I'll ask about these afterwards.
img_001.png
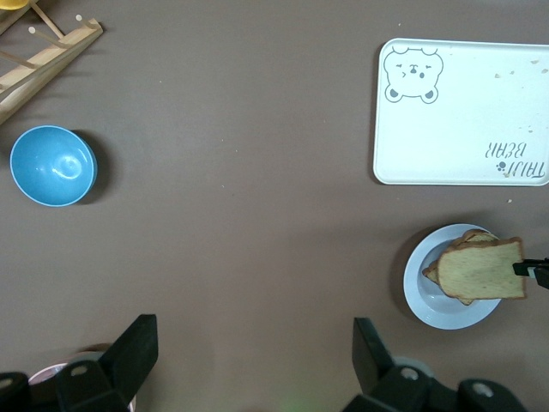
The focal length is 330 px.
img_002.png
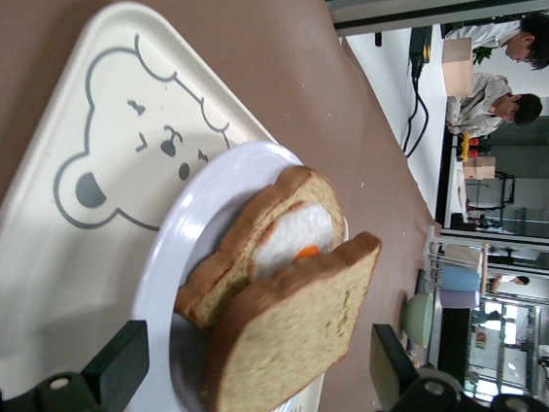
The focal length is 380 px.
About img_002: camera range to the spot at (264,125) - 30.9 cm.
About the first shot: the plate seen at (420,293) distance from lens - 66.8 cm.
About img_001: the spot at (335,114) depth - 62.4 cm.
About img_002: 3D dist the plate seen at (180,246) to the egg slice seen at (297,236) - 9.5 cm.
